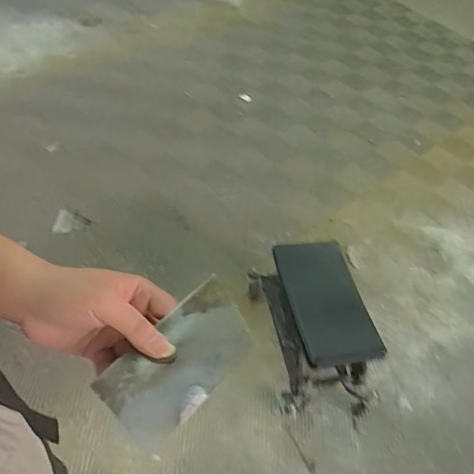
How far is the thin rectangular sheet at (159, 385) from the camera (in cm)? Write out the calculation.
Opposite edges: (118, 420), (239, 311)
Real span: about 13.1 cm
Span in the image = sqrt((239 - 118)^2 + (420 - 311)^2) = 163 px
Focal length: about 430 px
Distance = focal length * real span / span in the image = 430 * 13.1 / 163 = 34.6 cm
